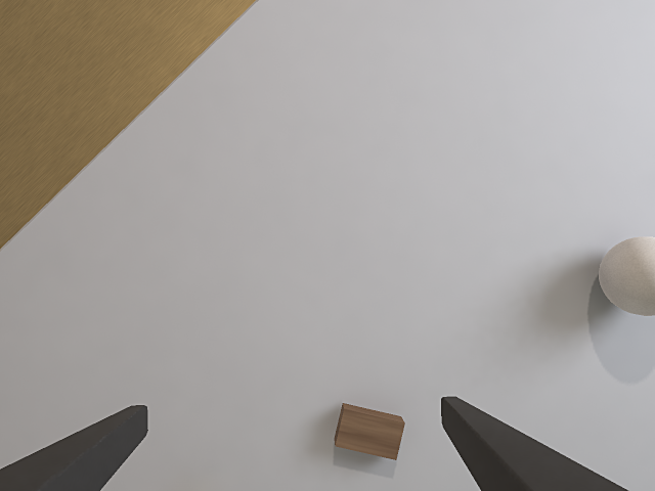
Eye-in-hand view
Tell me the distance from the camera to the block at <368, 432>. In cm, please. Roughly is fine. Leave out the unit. 26
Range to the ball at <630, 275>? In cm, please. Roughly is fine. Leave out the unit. 24
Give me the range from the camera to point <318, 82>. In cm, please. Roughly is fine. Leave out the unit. 27
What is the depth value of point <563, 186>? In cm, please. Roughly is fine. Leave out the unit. 27
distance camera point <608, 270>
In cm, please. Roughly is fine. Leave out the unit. 25
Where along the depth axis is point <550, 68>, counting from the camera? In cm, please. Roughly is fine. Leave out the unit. 28
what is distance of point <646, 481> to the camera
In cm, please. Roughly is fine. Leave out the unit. 27
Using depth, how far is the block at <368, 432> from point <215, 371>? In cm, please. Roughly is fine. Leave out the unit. 9
